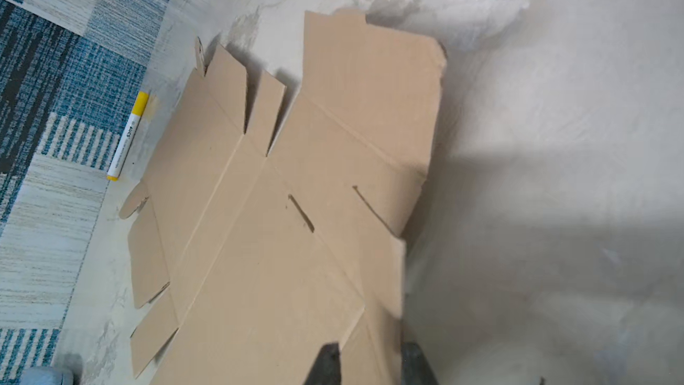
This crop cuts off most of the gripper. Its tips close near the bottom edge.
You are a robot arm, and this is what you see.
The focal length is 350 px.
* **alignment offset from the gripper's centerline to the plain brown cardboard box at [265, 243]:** 7.0 cm to the left / 5.8 cm down
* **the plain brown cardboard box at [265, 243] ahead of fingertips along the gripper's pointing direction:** 12.4 cm
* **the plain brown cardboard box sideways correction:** 7.0 cm to the left
